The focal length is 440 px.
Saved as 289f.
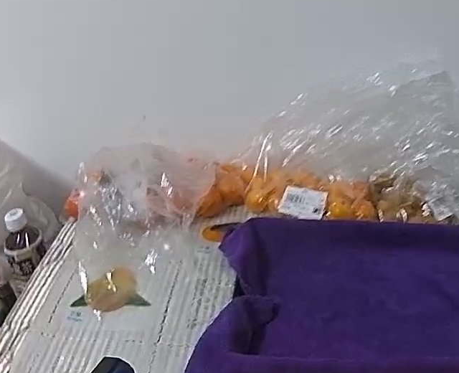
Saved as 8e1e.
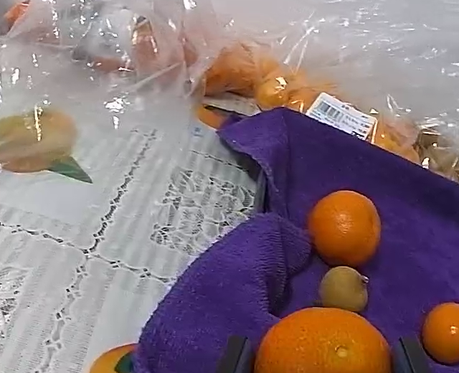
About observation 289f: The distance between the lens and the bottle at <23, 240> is fifty-five centimetres.
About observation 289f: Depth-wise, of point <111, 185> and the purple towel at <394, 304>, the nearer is the purple towel at <394, 304>.
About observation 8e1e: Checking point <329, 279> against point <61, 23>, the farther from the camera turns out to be point <61, 23>.
